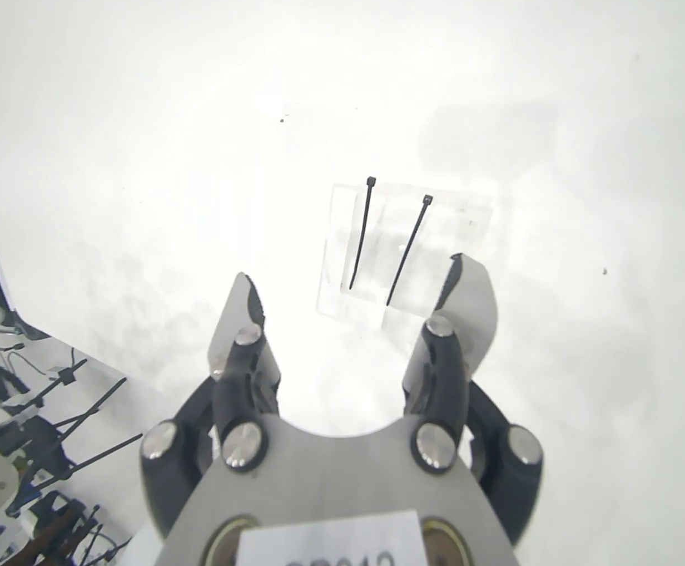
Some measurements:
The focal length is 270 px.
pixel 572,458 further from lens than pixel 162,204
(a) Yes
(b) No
b
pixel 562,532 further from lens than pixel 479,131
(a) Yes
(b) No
a
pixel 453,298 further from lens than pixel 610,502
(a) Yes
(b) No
b
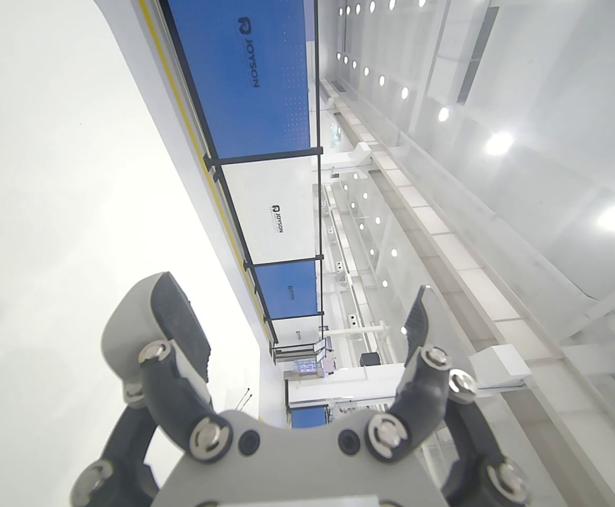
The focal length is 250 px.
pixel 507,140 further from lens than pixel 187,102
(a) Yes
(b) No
a
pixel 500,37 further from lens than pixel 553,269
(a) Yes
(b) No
a
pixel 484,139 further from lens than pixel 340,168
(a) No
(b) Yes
a
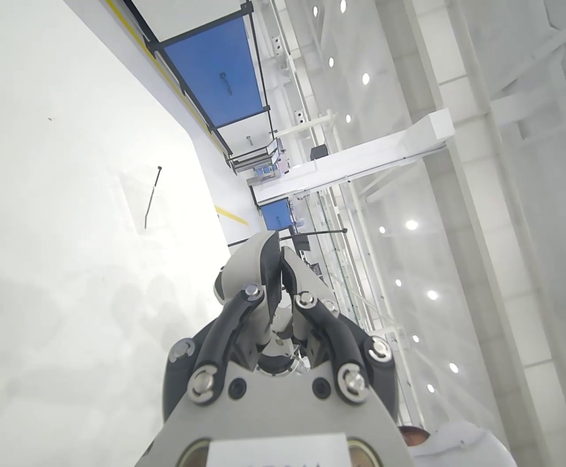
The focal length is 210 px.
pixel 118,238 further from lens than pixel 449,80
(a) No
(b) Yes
a
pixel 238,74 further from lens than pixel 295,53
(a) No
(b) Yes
a
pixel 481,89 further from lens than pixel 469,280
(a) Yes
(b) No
b
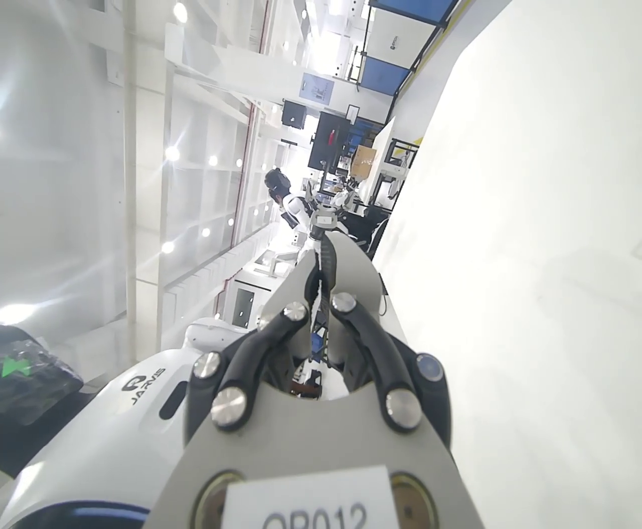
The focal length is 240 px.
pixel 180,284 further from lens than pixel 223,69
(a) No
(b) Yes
b
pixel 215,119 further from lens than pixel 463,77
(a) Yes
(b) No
a
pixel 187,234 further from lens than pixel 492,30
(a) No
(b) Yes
b
